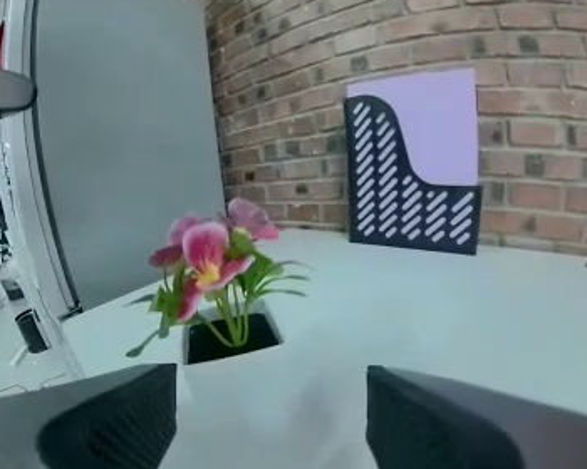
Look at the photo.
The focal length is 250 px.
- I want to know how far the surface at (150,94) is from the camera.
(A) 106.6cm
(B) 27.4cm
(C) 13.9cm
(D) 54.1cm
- (D)
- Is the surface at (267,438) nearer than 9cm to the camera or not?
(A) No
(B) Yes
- (A)
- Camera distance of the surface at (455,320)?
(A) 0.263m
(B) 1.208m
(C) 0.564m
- (A)
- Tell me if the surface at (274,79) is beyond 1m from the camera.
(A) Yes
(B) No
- (B)
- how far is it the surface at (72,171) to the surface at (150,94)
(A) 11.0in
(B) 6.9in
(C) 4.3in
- (A)
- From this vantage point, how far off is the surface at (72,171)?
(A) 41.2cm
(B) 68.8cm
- (A)
